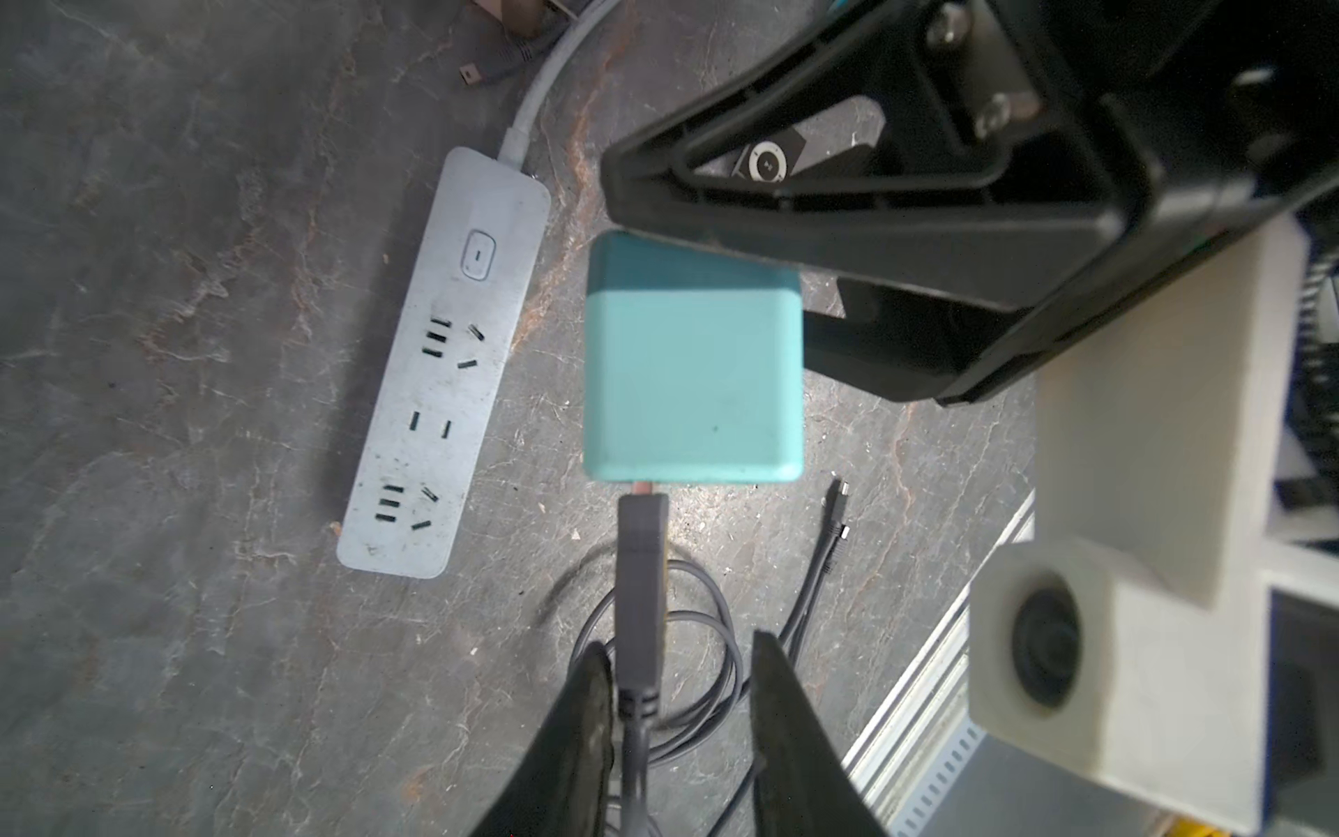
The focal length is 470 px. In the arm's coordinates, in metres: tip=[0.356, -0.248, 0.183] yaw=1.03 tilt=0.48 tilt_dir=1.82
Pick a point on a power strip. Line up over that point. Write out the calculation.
Power strip: at (442, 361)
Going straight down, the gripper lands at: (568, 463)
Error right in the image ≈ -0.056 m
Error up in the image ≈ 0.054 m
Image right, in the arm's axes = (cos(yaw), sin(yaw)) = (cos(1.03), sin(1.03)) = (0.515, 0.857)
Image up, in the arm's axes = (-sin(yaw), cos(yaw)) = (-0.857, 0.515)
Move = error right · image right + error up · image up = -0.056 · (0.515, 0.857) + 0.054 · (-0.857, 0.515) = (-0.075, -0.020) m
New position = tip + move = (0.356, -0.248) + (-0.075, -0.020) = (0.281, -0.268) m
Distance to move = √((-0.075)² + (-0.020)²) = 0.078 m
Already lined up (within 0.02 m)? 0.078 ≥ 0.02, so no
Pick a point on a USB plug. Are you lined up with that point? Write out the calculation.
USB plug: at (642, 572)
Going straight down, the gripper lands at: (568, 463)
Error right in the image ≈ -0.008 m (measured in the arm's xy plane; from this camera angle, the point appears right of the landing spot)
Error up in the image ≈ 0.022 m (measured in the arm's xy plane; from this camera angle, the point appears below the landing spot)
Image right, in the arm's axes = (cos(yaw), sin(yaw)) = (cos(1.03), sin(1.03)) = (0.515, 0.857)
Image up, in the arm's axes = (-sin(yaw), cos(yaw)) = (-0.857, 0.515)
Move = error right · image right + error up · image up = -0.008 · (0.515, 0.857) + 0.022 · (-0.857, 0.515) = (-0.023, 0.004) m
New position = tip + move = (0.356, -0.248) + (-0.023, 0.004) = (0.333, -0.244) m
Distance to move = √((-0.023)² + 0.004²) = 0.023 m
Lined up (within 0.02 m)? 0.023 ≥ 0.02, so no
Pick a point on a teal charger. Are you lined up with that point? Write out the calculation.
Teal charger: at (692, 383)
Going straight down, the gripper lands at: (568, 463)
Error right in the image ≈ 0.002 m
Error up in the image ≈ 0.056 m
Image right, in the arm's axes = (cos(yaw), sin(yaw)) = (cos(1.03), sin(1.03)) = (0.515, 0.857)
Image up, in the arm's axes = (-sin(yaw), cos(yaw)) = (-0.857, 0.515)
Move = error right · image right + error up · image up = 0.002 · (0.515, 0.857) + 0.056 · (-0.857, 0.515) = (-0.047, 0.031) m
New position = tip + move = (0.356, -0.248) + (-0.047, 0.031) = (0.309, -0.217) m
Distance to move = √((-0.047)² + 0.031²) = 0.056 m
Lined up (within 0.02 m)? 0.056 ≥ 0.02, so no
